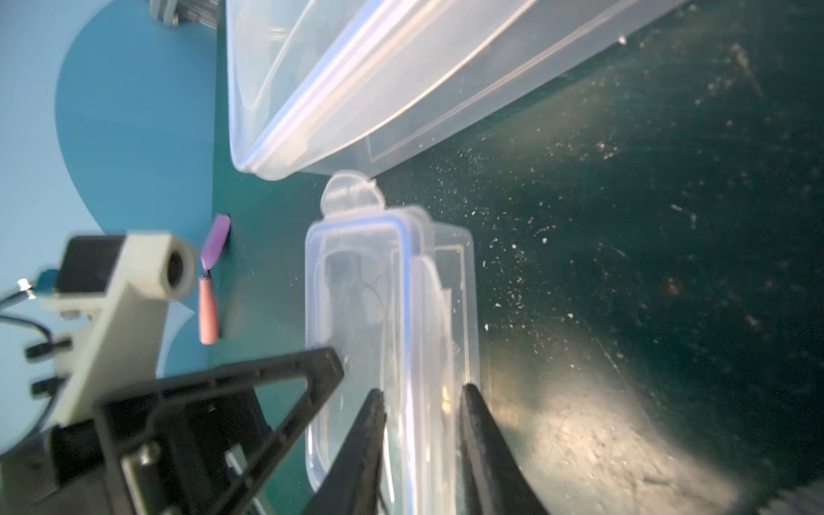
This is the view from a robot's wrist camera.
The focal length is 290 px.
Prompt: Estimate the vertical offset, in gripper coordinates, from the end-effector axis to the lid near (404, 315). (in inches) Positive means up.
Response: 0.8

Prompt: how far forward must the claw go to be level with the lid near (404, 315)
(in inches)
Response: 0.8

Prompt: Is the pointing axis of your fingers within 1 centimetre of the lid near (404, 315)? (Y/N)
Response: N

